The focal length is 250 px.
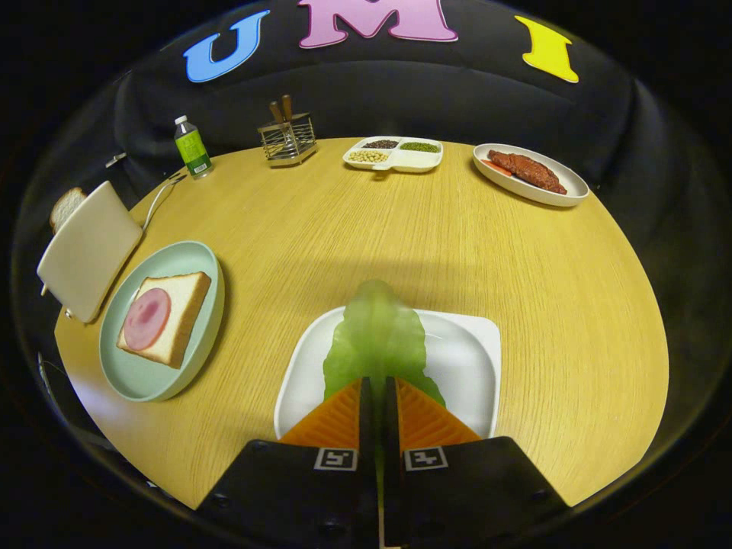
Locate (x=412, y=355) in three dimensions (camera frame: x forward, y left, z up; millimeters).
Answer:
(155, -31, -62)

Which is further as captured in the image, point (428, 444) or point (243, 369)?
point (243, 369)

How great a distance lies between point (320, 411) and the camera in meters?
0.101

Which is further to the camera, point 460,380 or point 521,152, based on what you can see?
point 521,152

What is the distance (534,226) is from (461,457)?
0.991 feet

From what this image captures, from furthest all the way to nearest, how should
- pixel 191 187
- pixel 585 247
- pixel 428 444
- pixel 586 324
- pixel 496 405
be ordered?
1. pixel 191 187
2. pixel 585 247
3. pixel 586 324
4. pixel 496 405
5. pixel 428 444

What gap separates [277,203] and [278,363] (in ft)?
0.840

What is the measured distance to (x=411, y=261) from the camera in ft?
0.765

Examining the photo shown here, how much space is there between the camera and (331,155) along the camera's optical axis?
1.450ft

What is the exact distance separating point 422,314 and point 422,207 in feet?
0.560

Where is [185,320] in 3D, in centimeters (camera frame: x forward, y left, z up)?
(18.7, 17.1, -4.7)

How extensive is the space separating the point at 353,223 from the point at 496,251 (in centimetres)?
16.1

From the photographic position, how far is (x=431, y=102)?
16.68 inches

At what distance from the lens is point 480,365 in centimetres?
15.6

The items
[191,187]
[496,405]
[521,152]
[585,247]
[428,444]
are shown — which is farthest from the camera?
[191,187]

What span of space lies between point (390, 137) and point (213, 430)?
57.4 centimetres

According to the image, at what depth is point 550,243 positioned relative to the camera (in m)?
0.235

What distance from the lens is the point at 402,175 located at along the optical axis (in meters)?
0.352

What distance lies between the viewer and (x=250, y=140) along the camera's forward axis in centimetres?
58.5

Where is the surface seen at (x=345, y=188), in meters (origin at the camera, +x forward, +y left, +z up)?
(0.338, 0.030, 0.141)

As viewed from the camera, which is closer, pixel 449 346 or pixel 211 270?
pixel 449 346

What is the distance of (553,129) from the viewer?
37.5 cm

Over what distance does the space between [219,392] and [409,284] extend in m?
0.202
